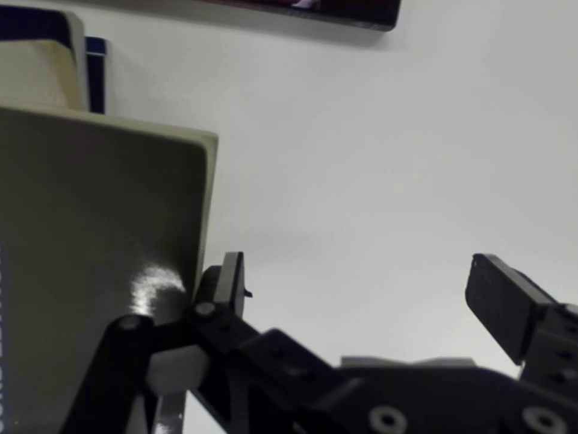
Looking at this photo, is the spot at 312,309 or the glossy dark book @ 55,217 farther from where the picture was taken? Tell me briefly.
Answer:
I'd go with the spot at 312,309.
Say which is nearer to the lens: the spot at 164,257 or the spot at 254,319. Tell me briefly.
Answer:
That would be the spot at 164,257.
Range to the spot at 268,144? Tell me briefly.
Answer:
Estimated at 228 mm.
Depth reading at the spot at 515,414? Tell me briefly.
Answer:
About 73 mm from the camera.
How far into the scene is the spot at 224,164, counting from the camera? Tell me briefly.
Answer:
Approximately 226 mm.
